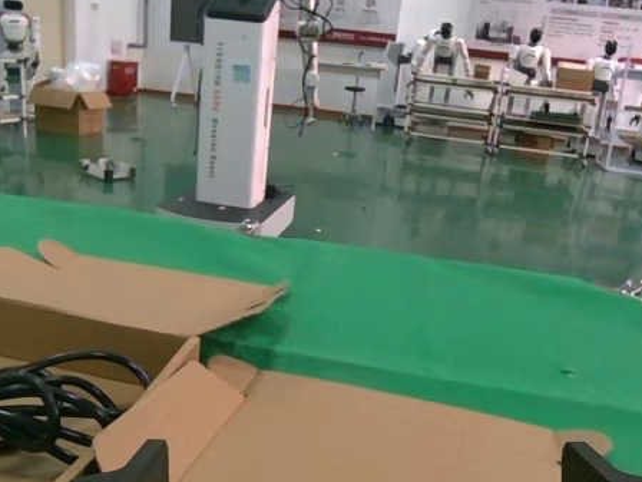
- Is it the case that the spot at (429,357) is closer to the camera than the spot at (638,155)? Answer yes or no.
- Yes
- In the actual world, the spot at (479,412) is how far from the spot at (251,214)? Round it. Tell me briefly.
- Looks like 2.24 meters.
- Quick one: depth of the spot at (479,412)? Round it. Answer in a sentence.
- I'd say 0.46 meters.
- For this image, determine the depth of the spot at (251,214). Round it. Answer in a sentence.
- It's 2.64 meters away.
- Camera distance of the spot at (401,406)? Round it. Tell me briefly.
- Estimated at 0.46 meters.
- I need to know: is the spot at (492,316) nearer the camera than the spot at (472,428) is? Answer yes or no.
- No
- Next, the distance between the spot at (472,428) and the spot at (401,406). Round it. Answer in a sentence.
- They're about 0.06 meters apart.
